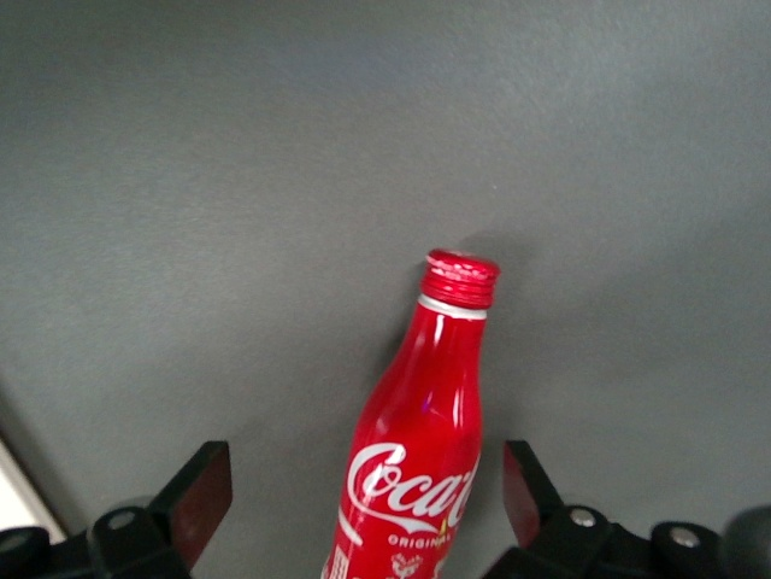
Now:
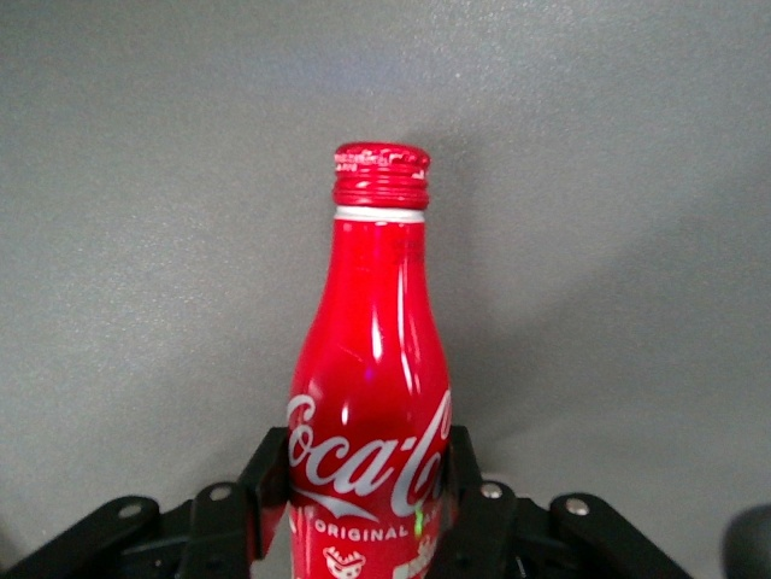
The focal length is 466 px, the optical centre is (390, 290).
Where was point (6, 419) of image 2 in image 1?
[89, 406]
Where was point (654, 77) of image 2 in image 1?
[646, 211]
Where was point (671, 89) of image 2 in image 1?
[657, 222]
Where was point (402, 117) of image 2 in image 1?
[447, 214]
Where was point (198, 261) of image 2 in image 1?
[266, 302]
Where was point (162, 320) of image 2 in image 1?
[229, 344]
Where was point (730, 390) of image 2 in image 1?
[671, 456]
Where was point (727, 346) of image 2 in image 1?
[673, 422]
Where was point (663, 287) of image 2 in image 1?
[630, 371]
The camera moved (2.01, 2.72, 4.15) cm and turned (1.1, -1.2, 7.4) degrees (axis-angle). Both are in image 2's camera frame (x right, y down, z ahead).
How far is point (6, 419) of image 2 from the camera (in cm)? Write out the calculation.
Same point in image 1: (89, 406)
Lens distortion: small
Corrected for the turn = (89, 406) rotated by (-1.1, 1.2, -7.4) degrees = (119, 451)
Parallax in x = 119 − 6 = 113 px
Pixels from centre = 119 − 390 = -271 px
Depth = (focal length × move right − pixels from centre × move ahead) / parallax = (466 × 2.01 − (-271) × 4.15) / 113 = (936.66 − (-1124.65)) / 113 = 2061.31 / 113 = 18.2 cm
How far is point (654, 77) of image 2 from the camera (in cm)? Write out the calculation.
Same point in image 1: (646, 211)
Lens distortion: small
Corrected for the turn = (646, 211) rotated by (-1.1, 1.2, -7.4) degrees = (646, 186)
Parallax in y = 186 − 77 = 109 px
Pixels from centre = 186 − 290 = -104 px
Depth = (focal length × move down − pixels from centre × move ahead) / parallax = (466 × 2.72 − (-104) × 4.15) / 109 = (1267.52 − (-431.6)) / 109 = 1699.12 / 109 = 15.6 cm
